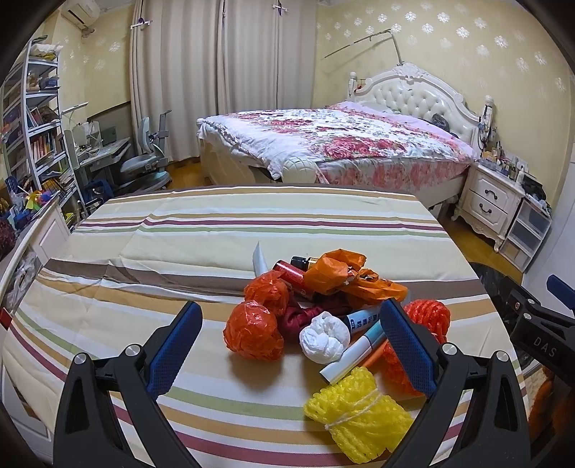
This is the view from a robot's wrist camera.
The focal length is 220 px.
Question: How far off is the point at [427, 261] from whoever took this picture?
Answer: I'd estimate 0.27 meters.

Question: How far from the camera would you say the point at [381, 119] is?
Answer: The camera is 1.66 meters from the point at [381, 119].

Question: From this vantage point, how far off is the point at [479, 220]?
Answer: Its depth is about 1.29 meters.

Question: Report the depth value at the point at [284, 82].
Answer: 2.47 meters from the camera.

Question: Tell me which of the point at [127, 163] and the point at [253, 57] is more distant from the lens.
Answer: Probably the point at [253, 57].

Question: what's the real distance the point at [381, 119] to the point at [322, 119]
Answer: Around 0.74 meters.

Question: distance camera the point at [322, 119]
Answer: That's 1.35 meters.

